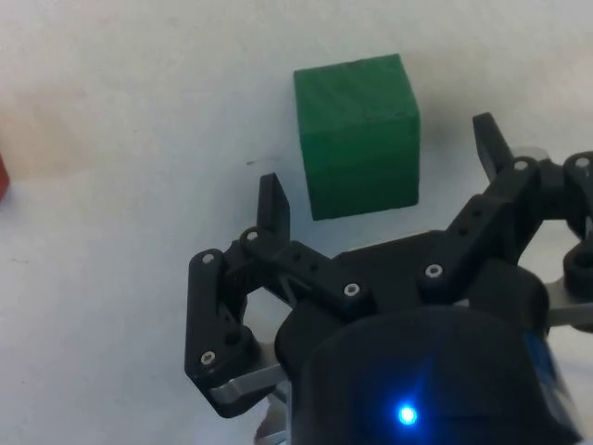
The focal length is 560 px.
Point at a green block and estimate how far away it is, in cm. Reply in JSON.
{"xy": [358, 134], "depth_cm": 22.3}
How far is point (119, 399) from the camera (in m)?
0.439
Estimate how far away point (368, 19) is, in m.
0.242
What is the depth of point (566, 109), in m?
0.281
